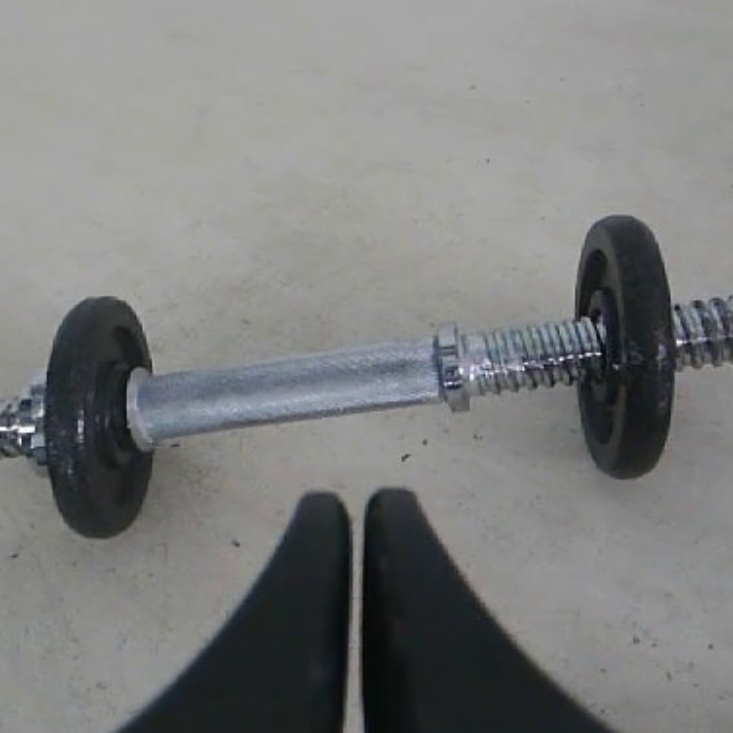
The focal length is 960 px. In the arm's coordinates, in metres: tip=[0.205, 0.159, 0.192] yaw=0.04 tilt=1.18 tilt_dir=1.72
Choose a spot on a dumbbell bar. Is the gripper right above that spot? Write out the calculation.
Dumbbell bar: at (94, 418)
Where the gripper would land: below the picture
Gap right in the picture ≈ -0.124 m
Gap up in the picture ≈ 0.149 m
Picture right, in the arm's axes = (cos(yaw), sin(yaw)) = (cos(0.04), sin(0.04)) = (0.999, 0.040)
Picture up, in the arm's axes = (-sin(yaw), cos(yaw)) = (-0.040, 0.999)
Move = gap right × picture right + gap up × picture up = -0.124 × (0.999, 0.040) + 0.149 × (-0.040, 0.999) = (-0.130, 0.144) m
New position = tip + move = (0.205, 0.159) + (-0.130, 0.144) = (0.075, 0.303) m
Length of the move = √((-0.130)² + 0.144²) = 0.194 m
Lined up (within 0.02 m)? 0.194 ≥ 0.02, so no
